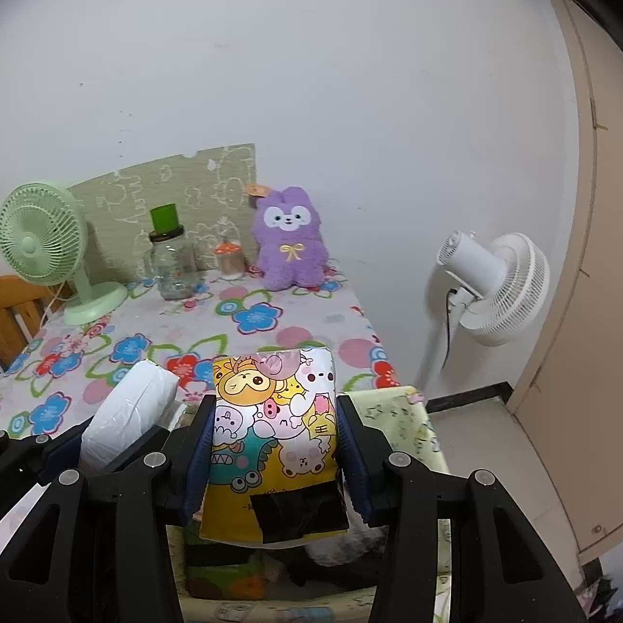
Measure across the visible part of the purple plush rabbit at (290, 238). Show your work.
Physical size ~ 12.1 cm
Endpoints: (259, 244), (320, 233)
Apparent size = sqrt((320 - 259)**2 + (244 - 233)**2) = 62 px
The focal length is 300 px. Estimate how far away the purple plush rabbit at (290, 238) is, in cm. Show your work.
Distance = focal length * physical size / apparent size = 300 * 12.1 / 62 = 58.5 cm
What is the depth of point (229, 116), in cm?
49.3
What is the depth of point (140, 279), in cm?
68.8
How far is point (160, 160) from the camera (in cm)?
53.4
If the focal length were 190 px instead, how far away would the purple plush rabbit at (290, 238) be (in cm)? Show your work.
Distance = focal length * physical size / apparent size = 190 * 12.1 / 62 = 37.1 cm
